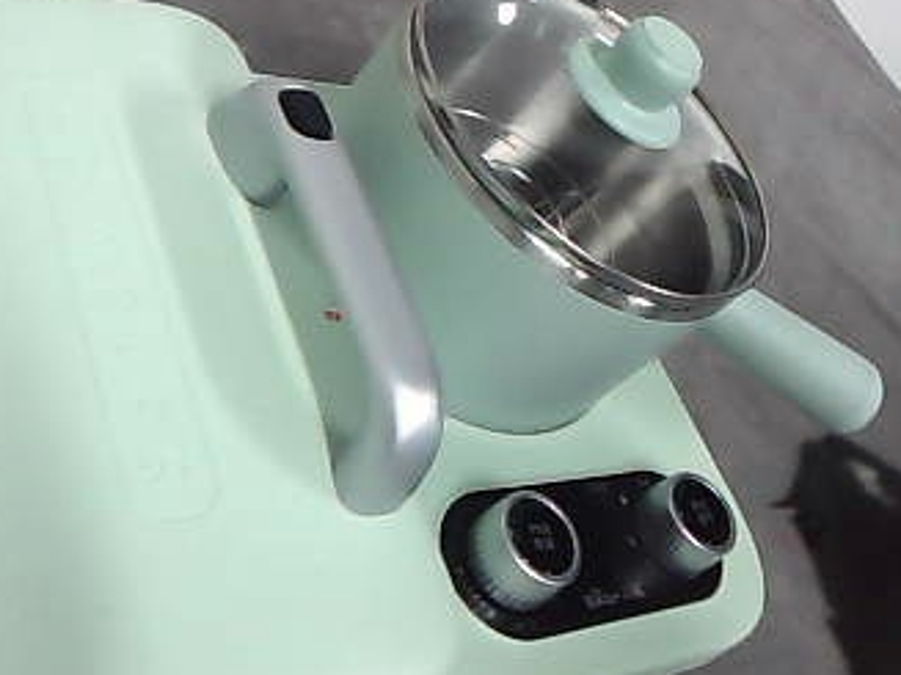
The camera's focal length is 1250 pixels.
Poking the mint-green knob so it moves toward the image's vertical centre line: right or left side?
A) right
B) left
A) right
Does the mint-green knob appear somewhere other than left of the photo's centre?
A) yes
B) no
A) yes
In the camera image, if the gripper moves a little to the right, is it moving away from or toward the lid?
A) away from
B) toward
B) toward
